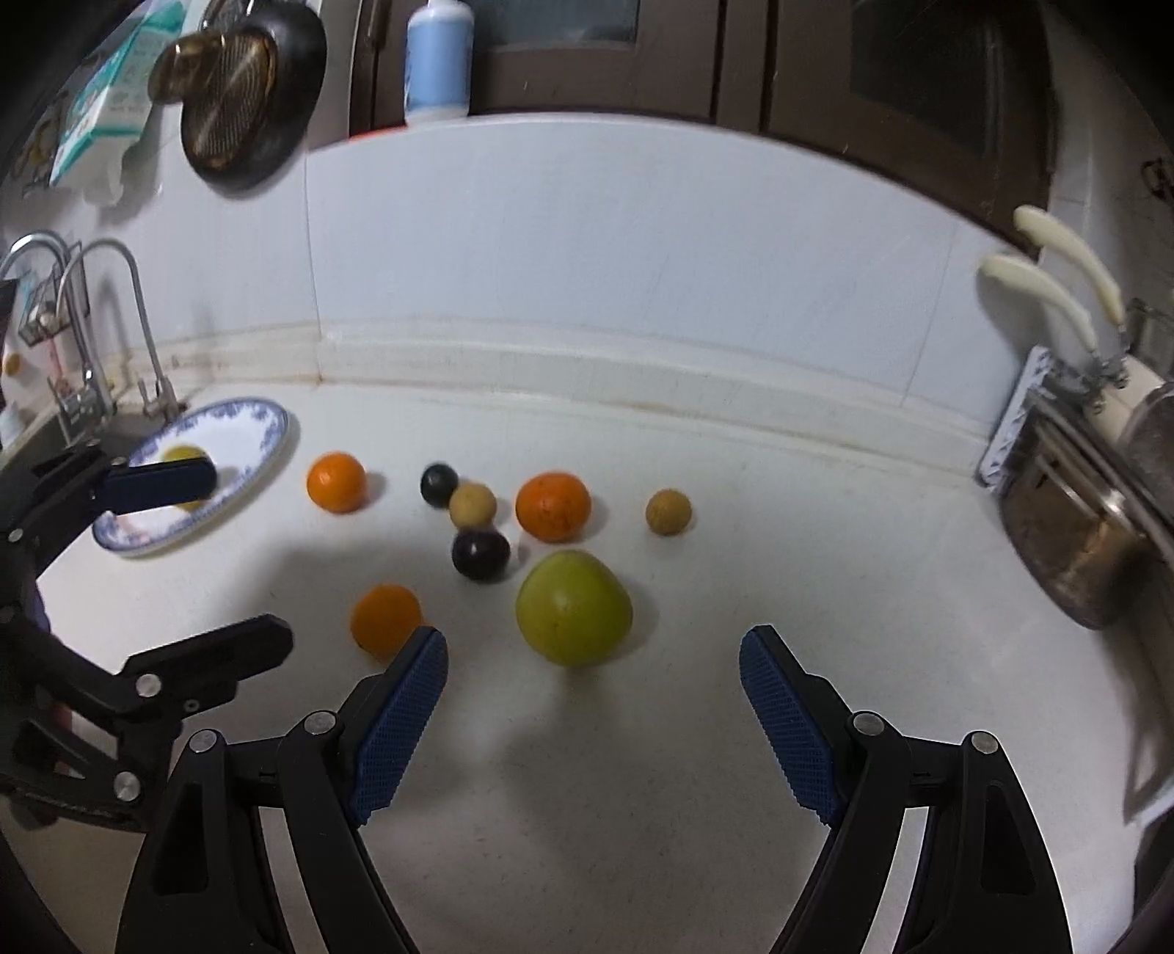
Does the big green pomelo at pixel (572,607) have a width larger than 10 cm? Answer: No
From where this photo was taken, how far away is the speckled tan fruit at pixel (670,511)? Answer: ~25.7 cm
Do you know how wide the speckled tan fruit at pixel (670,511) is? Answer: ~2.7 cm
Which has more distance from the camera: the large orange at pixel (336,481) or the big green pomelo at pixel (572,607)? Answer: The large orange
